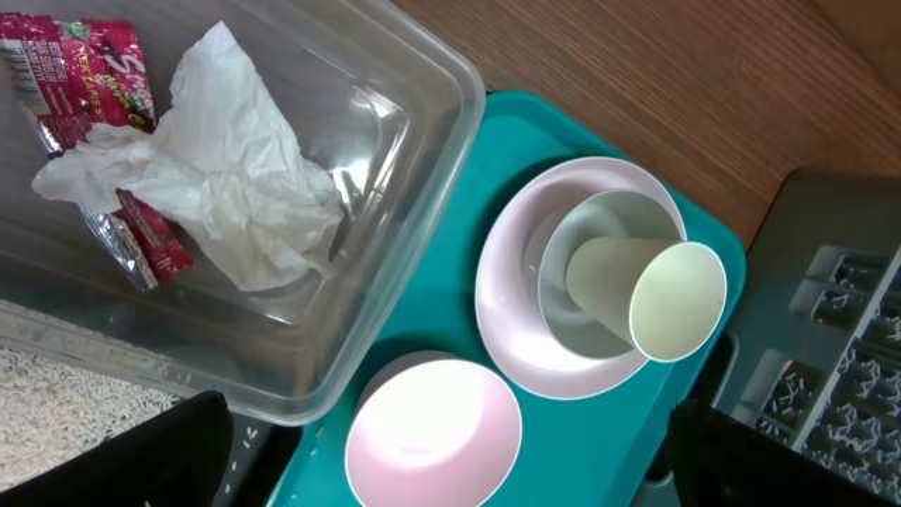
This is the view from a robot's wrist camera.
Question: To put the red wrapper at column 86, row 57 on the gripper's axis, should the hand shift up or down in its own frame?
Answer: up

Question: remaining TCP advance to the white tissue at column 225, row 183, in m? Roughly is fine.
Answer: 0.16

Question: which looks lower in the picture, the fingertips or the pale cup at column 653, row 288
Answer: the fingertips

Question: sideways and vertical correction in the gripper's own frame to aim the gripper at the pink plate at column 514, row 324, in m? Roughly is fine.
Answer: right by 0.05 and down by 0.13

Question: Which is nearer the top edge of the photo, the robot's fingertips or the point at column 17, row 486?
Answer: the robot's fingertips

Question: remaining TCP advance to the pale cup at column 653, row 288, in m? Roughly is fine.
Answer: 0.17

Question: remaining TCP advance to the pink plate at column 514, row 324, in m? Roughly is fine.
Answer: 0.22

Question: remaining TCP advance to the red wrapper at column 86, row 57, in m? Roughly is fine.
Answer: 0.17

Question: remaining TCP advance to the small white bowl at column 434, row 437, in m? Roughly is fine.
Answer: 0.17

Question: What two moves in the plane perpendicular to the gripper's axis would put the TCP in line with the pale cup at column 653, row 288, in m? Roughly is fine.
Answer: right by 0.12 and down by 0.07

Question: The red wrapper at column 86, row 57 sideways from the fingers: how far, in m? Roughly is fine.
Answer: left by 0.18

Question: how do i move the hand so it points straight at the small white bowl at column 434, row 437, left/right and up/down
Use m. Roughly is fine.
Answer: left by 0.01 and down by 0.20

